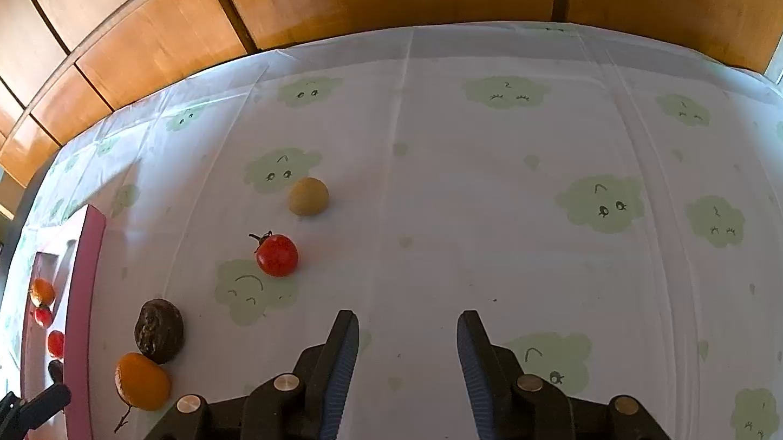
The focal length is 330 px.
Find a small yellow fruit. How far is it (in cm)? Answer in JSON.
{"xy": [307, 198], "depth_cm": 20.3}
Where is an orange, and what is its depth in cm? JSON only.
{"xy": [142, 381], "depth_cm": 14.1}
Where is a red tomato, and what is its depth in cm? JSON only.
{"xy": [277, 257], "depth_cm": 18.5}
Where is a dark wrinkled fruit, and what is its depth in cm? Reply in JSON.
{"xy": [160, 335], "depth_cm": 16.6}
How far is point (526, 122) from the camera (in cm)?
22.6
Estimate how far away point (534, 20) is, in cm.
29.6
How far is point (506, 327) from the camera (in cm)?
16.5
